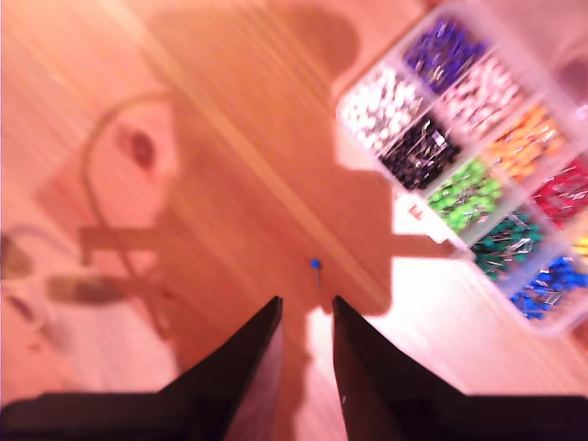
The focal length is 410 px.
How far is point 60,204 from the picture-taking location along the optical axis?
7.63 inches

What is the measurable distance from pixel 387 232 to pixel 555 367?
9.5 centimetres

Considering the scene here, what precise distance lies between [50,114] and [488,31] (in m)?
0.191

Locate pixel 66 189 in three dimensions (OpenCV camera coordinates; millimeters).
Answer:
(-108, -15, 193)

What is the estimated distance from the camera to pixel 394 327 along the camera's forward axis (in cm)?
18.8

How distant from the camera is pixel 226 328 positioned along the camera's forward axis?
0.194 m

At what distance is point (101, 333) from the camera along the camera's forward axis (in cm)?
19.9

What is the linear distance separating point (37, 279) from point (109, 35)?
118 mm

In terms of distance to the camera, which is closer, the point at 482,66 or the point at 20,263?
the point at 482,66

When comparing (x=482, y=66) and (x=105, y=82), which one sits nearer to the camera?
(x=482, y=66)

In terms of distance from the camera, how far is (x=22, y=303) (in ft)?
0.656

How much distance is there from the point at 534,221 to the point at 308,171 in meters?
0.095

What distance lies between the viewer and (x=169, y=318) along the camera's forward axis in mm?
195

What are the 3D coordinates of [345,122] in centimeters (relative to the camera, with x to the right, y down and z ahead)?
(1.9, -4.2, 17.5)

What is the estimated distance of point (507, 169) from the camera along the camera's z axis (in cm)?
16.7

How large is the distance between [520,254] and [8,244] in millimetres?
229

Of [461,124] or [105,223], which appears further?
[105,223]

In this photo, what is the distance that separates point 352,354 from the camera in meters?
0.098

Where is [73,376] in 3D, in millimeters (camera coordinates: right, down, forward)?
(-110, 74, 202)

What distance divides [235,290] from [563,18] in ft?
0.594

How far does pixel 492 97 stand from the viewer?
16.6 centimetres
